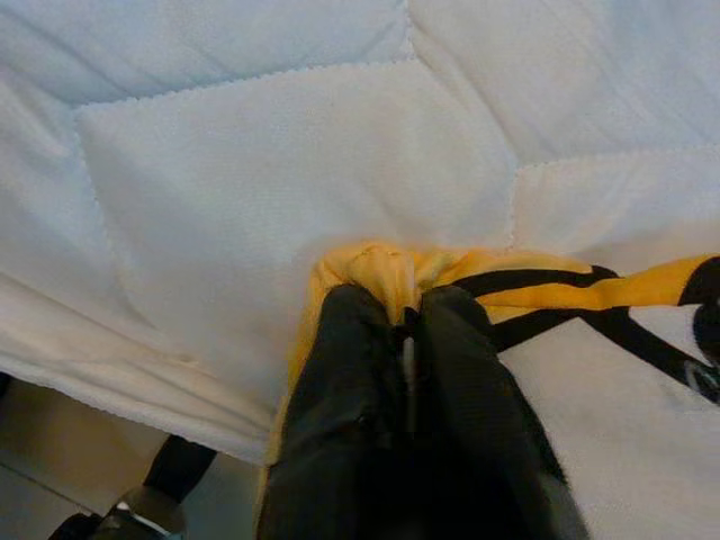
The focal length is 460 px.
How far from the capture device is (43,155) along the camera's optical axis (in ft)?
0.28

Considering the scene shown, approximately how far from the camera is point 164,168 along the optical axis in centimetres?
8.7

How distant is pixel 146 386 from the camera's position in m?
0.10

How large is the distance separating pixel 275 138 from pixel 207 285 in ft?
0.11

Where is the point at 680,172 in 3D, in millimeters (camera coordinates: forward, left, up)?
(104, -73, 22)

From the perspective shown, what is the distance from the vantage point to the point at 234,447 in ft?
0.34

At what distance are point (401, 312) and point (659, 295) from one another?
5.5 centimetres

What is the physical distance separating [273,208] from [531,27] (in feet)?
0.21

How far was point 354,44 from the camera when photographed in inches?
3.46

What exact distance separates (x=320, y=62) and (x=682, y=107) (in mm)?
78

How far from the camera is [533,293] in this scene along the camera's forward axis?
0.323 feet

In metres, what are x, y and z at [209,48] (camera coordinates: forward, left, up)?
(0.084, 0.028, 0.040)

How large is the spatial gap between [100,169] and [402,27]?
65 mm

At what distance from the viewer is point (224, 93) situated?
87 millimetres

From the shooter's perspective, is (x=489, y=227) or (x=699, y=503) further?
(x=489, y=227)

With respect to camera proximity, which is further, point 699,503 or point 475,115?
point 475,115

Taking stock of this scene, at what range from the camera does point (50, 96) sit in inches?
3.28

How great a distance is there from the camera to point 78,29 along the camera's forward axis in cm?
8.0

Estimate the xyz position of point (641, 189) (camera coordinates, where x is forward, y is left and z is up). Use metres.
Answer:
(0.106, -0.066, 0.018)

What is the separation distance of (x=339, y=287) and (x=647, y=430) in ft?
0.20
